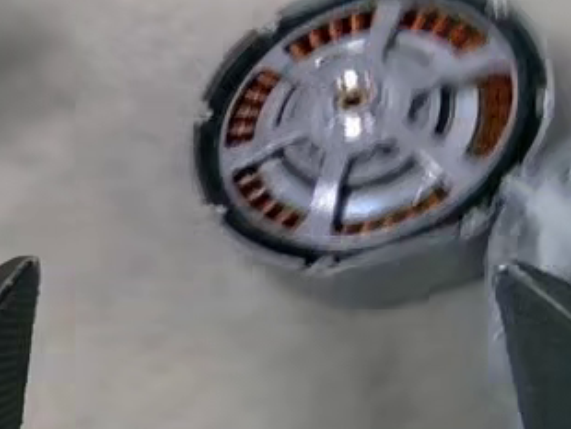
- point column 190, row 19 camera depth: 0.253 metres
- point column 209, row 328 z-depth: 0.186 metres
- depth of point column 474, row 50: 0.175 metres
